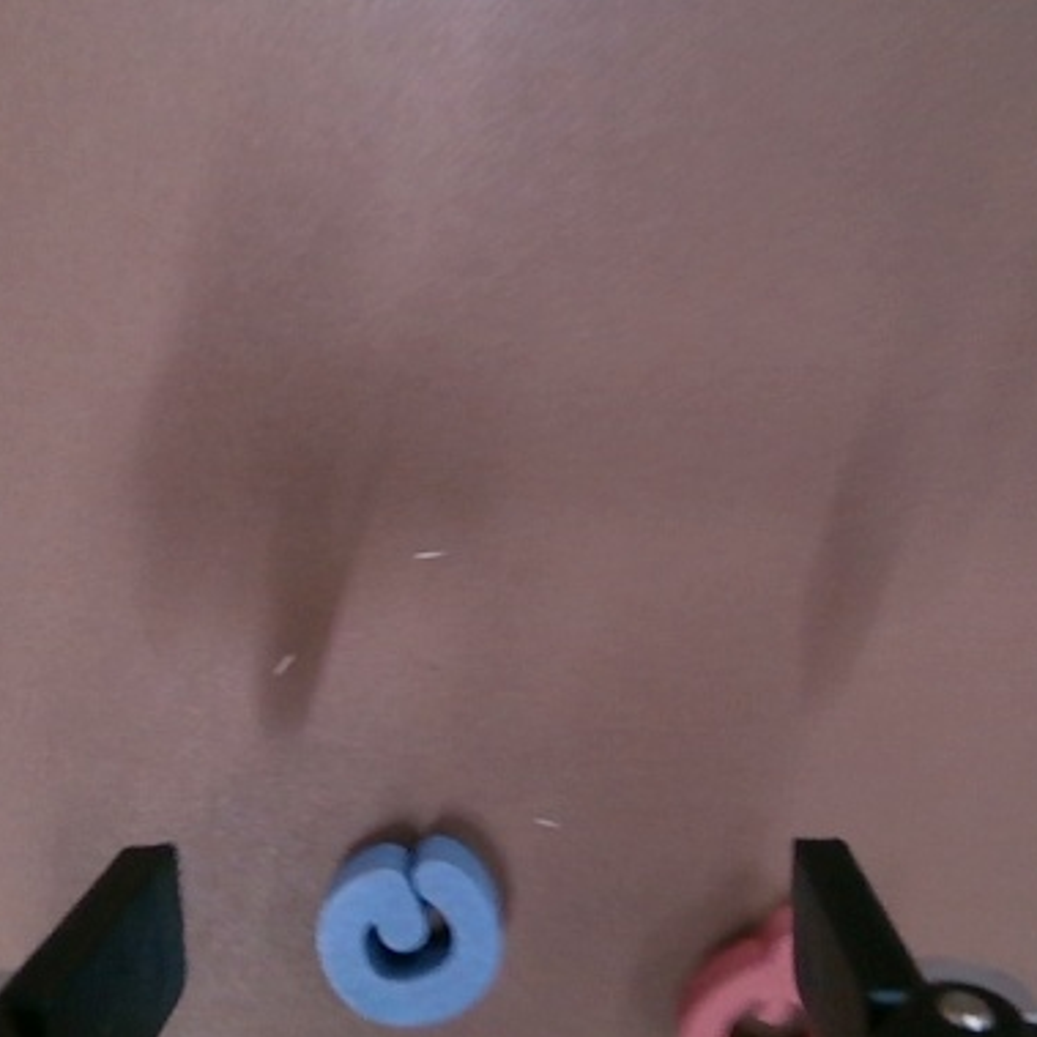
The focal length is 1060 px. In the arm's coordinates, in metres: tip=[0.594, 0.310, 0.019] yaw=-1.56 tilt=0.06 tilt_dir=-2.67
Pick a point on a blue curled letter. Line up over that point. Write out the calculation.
Blue curled letter: at (409, 928)
Going straight down, the gripper lands at: (489, 797)
Error right in the picture ~ -0.014 m
Error up in the picture ~ -0.020 m
Picture right, in the arm's axes = (cos(yaw), sin(yaw)) = (cos(-1.56), sin(-1.56)) = (0.011, -1.000)
Picture up, in the arm's axes = (-sin(yaw), cos(yaw)) = (1.000, 0.011)
Move = error right * picture right + error up * picture up = -0.014 * (0.011, -1.000) + (-0.020) * (1.000, 0.011) = (-0.020, 0.014) m
New position = tip + move = (0.594, 0.310) + (-0.020, 0.014) = (0.574, 0.324) m
Length of the move = sqrt((-0.020)**2 + 0.014**2) = 0.024 m
Lined up before moving (within 0.02 m)? 0.024 >= 0.02, so no
